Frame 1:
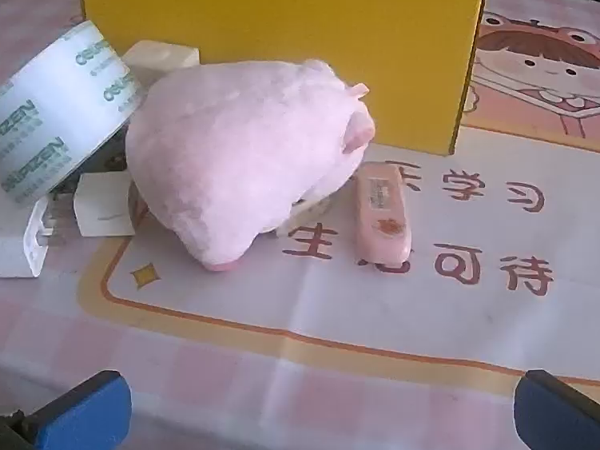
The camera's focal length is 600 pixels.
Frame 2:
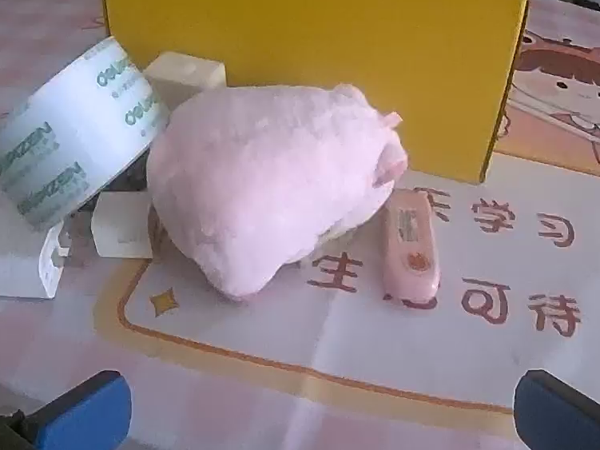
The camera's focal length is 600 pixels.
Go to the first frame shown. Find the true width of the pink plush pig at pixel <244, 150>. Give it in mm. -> approx. 103 mm
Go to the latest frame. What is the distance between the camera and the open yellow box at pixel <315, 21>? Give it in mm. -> approx. 301 mm
